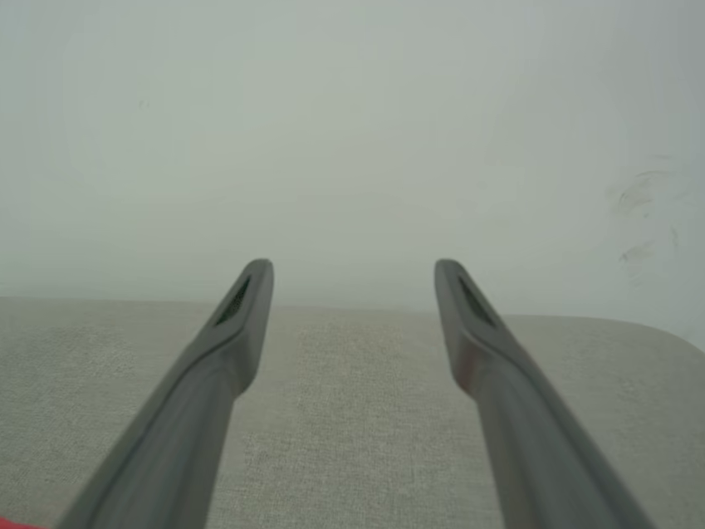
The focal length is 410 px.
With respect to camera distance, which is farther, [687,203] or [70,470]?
[687,203]

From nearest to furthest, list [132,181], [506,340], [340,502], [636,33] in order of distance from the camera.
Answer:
[506,340], [340,502], [636,33], [132,181]

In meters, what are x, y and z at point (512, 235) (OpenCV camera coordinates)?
(0.241, -0.044, 0.614)

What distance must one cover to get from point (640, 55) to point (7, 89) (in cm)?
92.9

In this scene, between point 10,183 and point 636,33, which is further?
point 10,183

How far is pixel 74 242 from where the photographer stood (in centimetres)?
70.8

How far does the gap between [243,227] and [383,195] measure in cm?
23.2

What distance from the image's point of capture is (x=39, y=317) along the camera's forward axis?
0.503 m

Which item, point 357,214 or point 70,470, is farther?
point 357,214

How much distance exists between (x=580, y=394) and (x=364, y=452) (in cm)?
19.9

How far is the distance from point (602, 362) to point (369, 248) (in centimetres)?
35.0

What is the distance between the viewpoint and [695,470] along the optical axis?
0.283m

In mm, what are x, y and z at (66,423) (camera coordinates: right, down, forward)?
(-231, 129, 325)

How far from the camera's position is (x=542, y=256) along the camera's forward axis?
0.621 meters

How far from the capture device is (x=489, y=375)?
0.256 ft

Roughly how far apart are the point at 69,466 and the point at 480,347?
335 millimetres

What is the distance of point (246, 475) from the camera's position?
11.06 inches

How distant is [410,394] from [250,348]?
0.960 feet

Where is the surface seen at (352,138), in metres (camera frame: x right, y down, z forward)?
(0.000, -0.184, 0.585)

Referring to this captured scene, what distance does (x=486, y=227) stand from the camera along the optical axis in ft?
2.012

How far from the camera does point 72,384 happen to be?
371mm

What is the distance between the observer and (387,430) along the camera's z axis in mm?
316

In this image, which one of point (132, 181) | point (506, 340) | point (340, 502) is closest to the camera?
point (506, 340)
